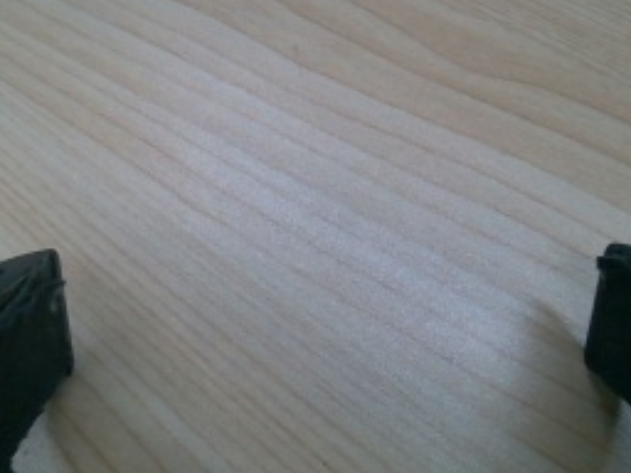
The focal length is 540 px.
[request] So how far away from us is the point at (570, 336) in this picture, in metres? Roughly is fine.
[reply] 0.11m
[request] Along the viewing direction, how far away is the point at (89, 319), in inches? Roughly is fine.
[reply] 4in
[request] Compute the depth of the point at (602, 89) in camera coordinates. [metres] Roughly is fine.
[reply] 0.13m
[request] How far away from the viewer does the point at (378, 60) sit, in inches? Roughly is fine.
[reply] 5in
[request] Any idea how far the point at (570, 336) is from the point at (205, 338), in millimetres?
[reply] 70mm
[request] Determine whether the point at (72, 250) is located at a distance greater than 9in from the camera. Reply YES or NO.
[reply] NO
